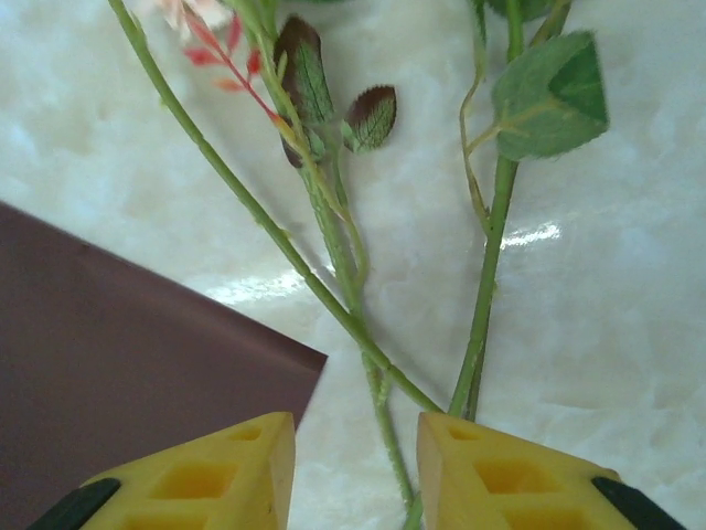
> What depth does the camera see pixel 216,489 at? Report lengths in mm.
72
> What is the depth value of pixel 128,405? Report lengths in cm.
21.4
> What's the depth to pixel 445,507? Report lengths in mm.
71
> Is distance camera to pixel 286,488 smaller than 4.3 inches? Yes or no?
yes
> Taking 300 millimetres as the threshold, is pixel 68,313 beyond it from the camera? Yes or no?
no
